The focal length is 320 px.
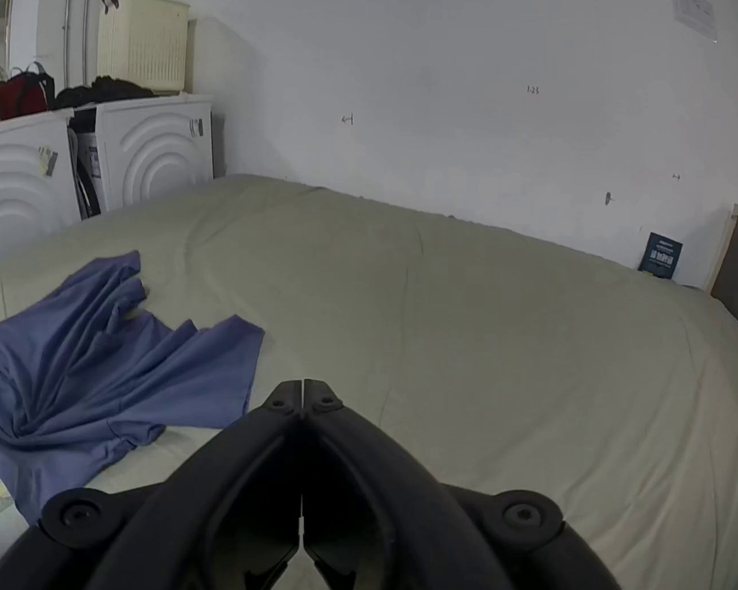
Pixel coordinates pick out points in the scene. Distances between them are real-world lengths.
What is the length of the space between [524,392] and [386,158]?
0.936m

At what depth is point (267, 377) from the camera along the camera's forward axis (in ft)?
1.223

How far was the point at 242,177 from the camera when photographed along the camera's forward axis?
111.4 centimetres

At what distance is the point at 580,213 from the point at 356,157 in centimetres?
83.5

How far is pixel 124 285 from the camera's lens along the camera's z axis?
423 mm

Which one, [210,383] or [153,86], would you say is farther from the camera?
[153,86]

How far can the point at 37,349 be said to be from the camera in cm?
26.5

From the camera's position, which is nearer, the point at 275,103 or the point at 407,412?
the point at 407,412

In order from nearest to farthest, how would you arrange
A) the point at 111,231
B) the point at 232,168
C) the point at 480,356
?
1. the point at 480,356
2. the point at 111,231
3. the point at 232,168

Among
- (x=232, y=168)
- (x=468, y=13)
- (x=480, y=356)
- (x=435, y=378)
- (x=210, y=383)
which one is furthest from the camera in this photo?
(x=232, y=168)

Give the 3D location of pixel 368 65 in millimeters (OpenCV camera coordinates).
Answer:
(34, -793, 940)

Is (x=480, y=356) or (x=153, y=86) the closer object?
(x=480, y=356)

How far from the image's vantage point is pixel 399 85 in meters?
0.949

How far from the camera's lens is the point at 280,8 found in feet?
2.926

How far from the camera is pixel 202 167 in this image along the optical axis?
1148mm

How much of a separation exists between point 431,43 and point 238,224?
0.862 meters

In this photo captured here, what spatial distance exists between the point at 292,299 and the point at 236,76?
119.9 centimetres

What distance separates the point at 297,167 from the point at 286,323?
0.963 m

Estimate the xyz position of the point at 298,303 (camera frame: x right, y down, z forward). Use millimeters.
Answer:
(-111, 15, 507)

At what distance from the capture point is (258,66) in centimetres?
104.6

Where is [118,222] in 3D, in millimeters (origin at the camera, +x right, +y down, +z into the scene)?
(-647, -174, 648)

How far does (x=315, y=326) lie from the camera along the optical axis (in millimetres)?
465

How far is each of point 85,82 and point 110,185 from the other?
101.8 cm
